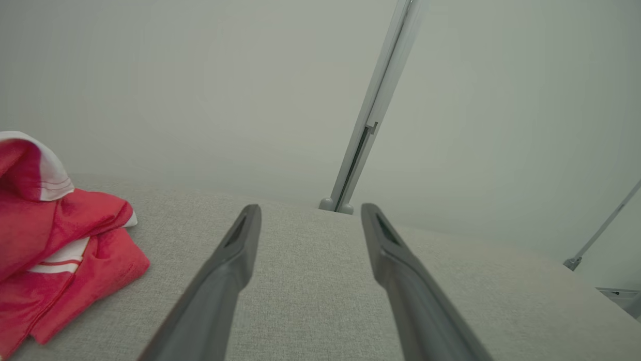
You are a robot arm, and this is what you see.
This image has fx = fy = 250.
Prompt: Tell me how far into the scene point [96, 167] sits, measured from the camera. Measure in centimeters.
Response: Roughly 67.3 centimetres from the viewpoint.

Prompt: How far does the camera sit from point [558, 130] (centimeters)?
Response: It's roughly 77.0 centimetres from the lens.

Prompt: Tell me whether point [582, 308] is closer to the camera than point [267, 327]. True or false?
Response: False

